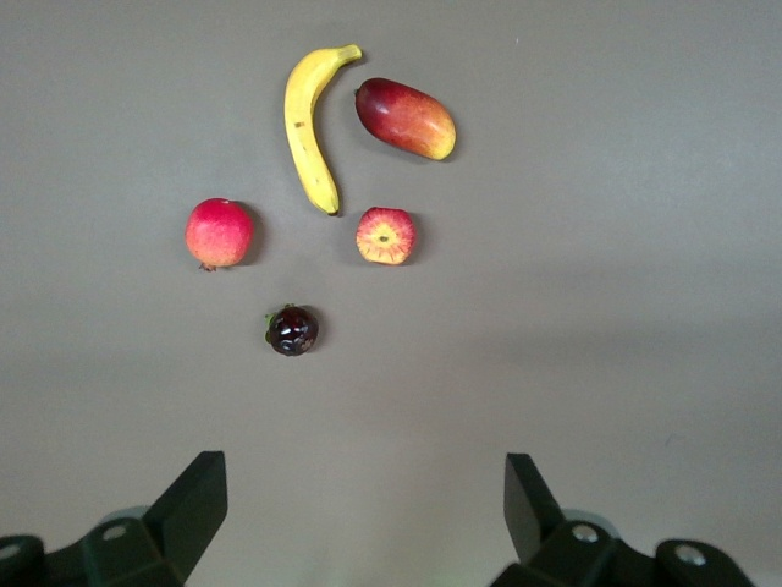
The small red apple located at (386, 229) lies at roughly 51.9 centimetres from the camera.
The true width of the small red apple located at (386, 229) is 6.3 centimetres.
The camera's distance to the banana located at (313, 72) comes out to 52.6 centimetres.
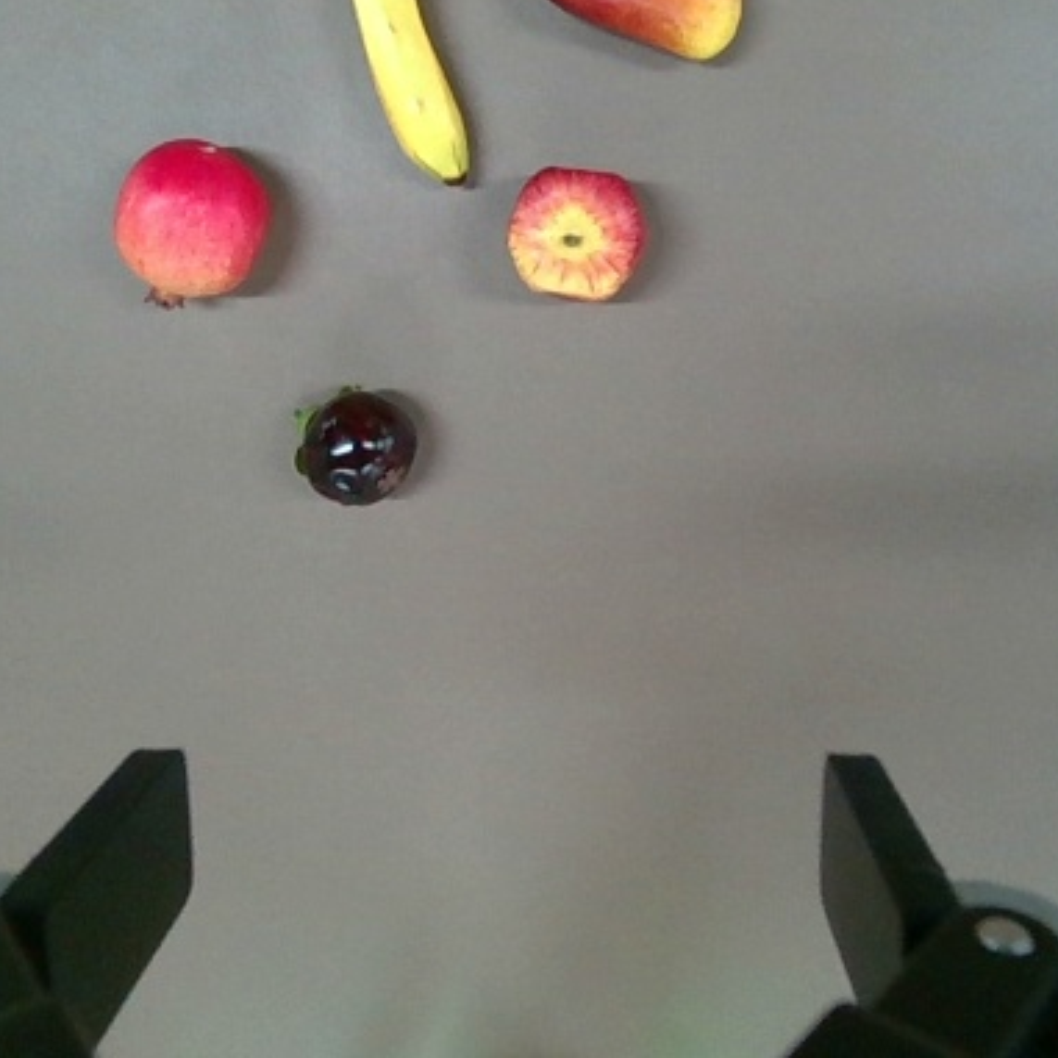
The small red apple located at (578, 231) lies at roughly 51.3 centimetres from the camera.
